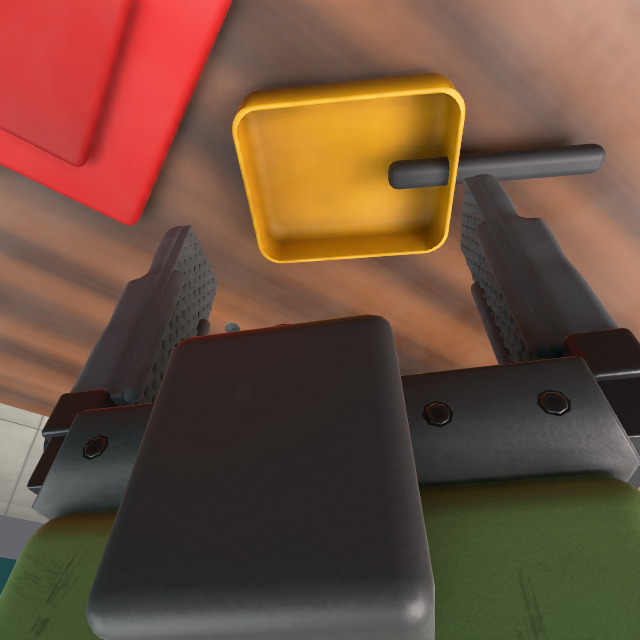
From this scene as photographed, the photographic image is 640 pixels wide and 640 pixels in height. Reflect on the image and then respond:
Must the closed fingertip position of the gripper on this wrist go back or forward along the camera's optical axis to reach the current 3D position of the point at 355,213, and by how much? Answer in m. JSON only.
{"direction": "forward", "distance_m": 0.046}

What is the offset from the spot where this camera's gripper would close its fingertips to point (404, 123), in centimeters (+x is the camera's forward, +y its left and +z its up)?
(1.7, -3.1, 4.9)

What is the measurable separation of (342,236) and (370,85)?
0.069 meters

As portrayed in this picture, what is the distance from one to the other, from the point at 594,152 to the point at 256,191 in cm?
13.7

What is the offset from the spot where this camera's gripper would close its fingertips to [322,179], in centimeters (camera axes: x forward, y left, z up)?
(3.4, 0.2, 3.2)

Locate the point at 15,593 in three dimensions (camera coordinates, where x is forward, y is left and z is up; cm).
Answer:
(6.0, 4.3, -3.9)

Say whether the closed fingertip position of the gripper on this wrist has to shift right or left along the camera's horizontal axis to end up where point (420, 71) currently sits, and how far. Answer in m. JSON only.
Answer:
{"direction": "right", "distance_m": 0.035}

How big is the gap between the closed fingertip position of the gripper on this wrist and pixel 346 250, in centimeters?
4.3

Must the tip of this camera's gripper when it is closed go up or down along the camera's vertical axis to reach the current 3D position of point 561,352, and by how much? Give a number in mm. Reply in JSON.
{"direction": "down", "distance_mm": 38}

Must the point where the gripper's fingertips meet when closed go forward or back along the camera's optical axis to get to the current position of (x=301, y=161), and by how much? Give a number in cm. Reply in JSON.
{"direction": "forward", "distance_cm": 2.8}

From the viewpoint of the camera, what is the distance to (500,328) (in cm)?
11.7

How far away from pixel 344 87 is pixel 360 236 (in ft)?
0.224

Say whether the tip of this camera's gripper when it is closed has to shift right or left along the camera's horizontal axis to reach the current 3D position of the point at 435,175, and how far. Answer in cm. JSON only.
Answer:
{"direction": "right", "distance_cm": 4.4}

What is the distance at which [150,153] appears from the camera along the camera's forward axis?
0.171 metres

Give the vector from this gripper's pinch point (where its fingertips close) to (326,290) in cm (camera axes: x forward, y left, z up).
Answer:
(8.3, -0.1, -1.5)

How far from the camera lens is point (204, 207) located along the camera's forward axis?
202mm

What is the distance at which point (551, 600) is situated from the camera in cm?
4.8

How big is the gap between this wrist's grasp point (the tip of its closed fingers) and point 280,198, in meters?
0.053

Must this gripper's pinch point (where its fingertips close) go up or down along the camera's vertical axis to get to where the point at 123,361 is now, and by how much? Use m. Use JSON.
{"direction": "down", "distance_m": 0.042}

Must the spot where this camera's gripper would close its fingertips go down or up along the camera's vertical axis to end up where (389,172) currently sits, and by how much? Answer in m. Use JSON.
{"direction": "up", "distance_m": 0.030}
